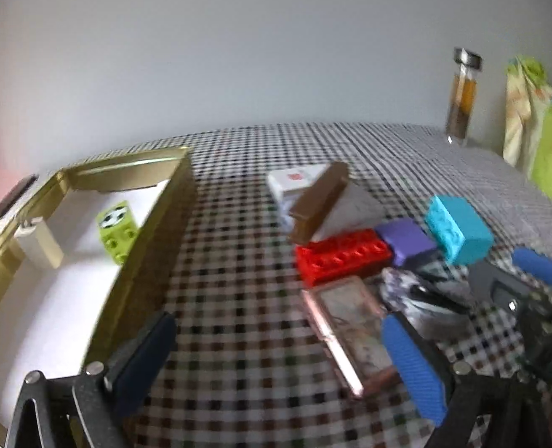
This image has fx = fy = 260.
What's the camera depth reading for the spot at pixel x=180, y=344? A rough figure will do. 13 cm
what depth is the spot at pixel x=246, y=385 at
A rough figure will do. 12 cm
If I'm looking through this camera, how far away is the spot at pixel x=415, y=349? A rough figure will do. 7 cm
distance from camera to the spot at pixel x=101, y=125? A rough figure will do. 40 cm
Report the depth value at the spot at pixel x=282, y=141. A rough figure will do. 38 cm
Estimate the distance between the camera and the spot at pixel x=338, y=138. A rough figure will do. 40 cm
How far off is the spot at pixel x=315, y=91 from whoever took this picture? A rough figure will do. 44 cm
